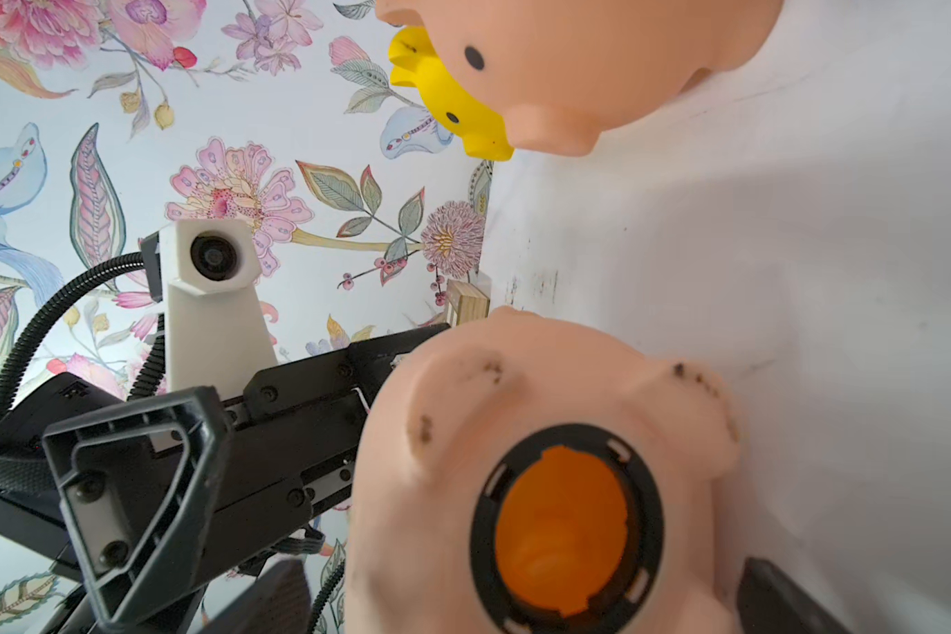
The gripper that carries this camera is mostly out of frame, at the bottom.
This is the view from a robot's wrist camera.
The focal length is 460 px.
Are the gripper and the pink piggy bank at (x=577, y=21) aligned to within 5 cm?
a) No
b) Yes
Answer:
a
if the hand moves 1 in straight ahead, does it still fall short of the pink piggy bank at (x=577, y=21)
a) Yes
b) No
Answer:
a
